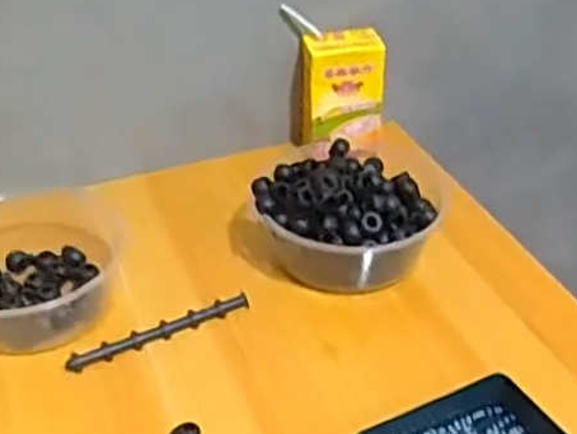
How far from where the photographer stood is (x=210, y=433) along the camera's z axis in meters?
0.509

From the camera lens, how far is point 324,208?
591 millimetres

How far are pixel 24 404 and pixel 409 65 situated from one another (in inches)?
18.39

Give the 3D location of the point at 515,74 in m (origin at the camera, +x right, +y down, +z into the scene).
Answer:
(0.223, -0.140, 0.849)

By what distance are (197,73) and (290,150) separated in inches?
4.37

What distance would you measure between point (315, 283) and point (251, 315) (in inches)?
2.25

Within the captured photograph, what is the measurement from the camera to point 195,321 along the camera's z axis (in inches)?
23.06

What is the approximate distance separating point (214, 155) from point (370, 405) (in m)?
0.323

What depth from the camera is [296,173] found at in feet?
2.137

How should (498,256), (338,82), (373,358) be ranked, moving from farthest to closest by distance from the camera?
1. (338,82)
2. (498,256)
3. (373,358)

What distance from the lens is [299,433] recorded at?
0.509m

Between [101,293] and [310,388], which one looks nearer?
[310,388]

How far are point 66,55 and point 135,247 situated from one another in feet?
0.554

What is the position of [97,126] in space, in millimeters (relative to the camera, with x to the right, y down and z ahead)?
(-164, -77, 717)

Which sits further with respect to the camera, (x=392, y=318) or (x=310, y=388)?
(x=392, y=318)

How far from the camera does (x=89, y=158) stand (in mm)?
727

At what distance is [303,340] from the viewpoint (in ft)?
1.889

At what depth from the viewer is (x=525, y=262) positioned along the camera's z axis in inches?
25.07

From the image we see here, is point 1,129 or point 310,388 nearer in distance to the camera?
point 310,388

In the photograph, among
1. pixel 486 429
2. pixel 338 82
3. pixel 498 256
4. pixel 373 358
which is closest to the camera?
pixel 486 429

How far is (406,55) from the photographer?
79.3 cm

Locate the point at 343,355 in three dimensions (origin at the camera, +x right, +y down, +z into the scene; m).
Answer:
(0.037, 0.093, 0.565)

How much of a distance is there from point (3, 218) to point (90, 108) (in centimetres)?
11.7
